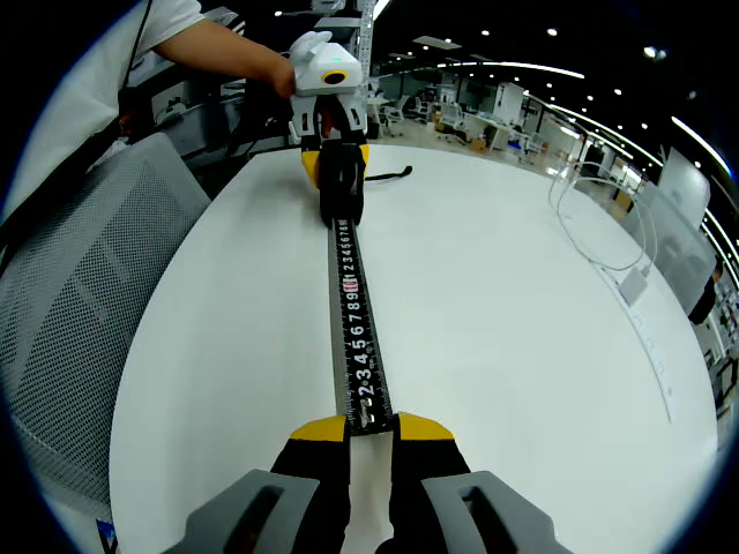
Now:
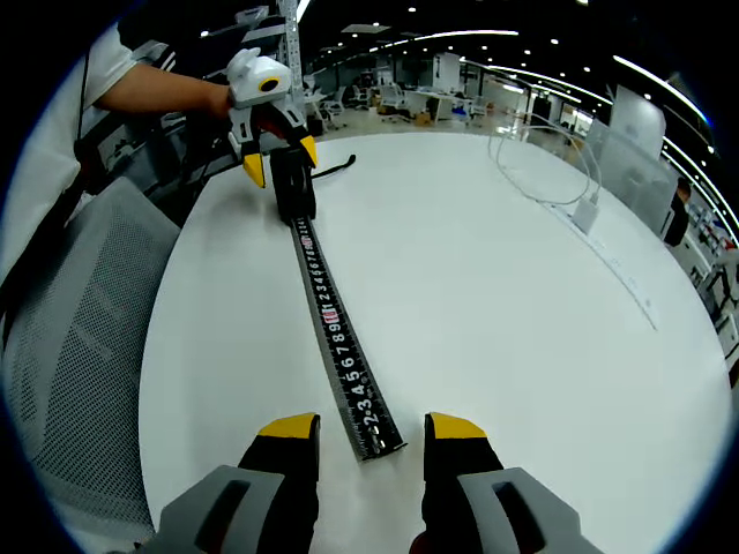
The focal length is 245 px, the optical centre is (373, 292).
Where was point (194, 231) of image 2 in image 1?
[225, 205]
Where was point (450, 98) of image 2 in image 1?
[508, 130]
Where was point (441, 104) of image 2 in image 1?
[498, 134]
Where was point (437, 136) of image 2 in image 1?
[493, 166]
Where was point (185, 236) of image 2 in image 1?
[214, 208]
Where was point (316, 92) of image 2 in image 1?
[379, 96]
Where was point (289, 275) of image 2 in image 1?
[316, 282]
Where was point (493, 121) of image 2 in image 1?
[545, 161]
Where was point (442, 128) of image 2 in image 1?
[495, 158]
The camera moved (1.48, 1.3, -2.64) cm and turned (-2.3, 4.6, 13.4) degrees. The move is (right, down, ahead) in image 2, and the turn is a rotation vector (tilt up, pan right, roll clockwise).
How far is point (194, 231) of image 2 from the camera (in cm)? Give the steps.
Same point in image 1: (225, 205)
Lens distortion: too large to triangulate
Depth ≈ 30.0 cm
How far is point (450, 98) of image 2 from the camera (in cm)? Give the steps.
Same point in image 1: (508, 130)
Lens distortion: too large to triangulate
Depth ≈ 311.0 cm
